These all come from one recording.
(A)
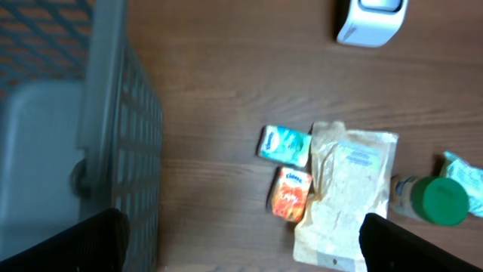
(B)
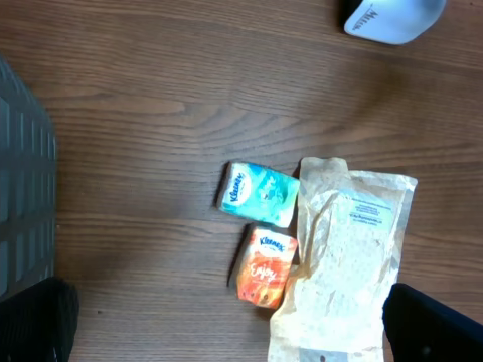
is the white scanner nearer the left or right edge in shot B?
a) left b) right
b)
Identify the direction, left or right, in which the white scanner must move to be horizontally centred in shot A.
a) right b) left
b)
